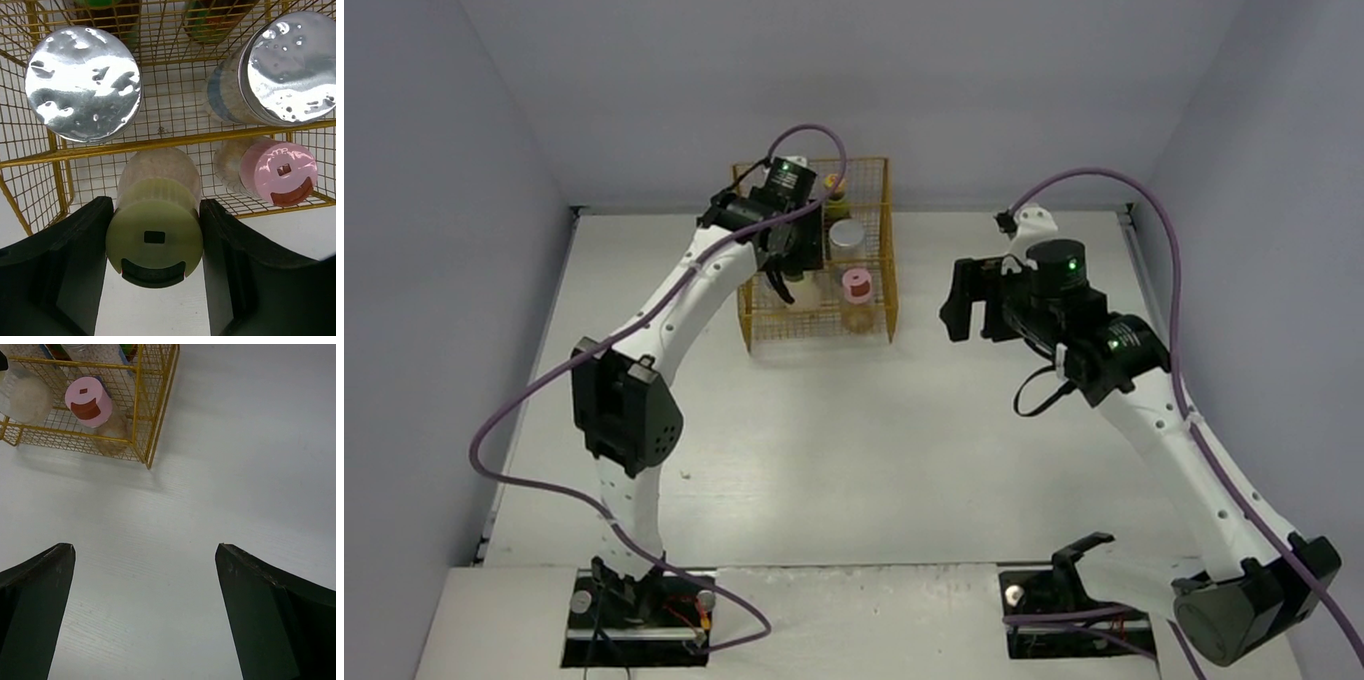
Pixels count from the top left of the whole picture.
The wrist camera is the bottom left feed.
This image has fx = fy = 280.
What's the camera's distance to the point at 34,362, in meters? About 0.311 m.
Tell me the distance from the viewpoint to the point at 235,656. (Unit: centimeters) About 37.6 cm.
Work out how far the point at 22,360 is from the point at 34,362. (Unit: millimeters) About 14 mm.
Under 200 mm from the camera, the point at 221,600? Nope.
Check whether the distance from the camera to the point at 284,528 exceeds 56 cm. Nope.
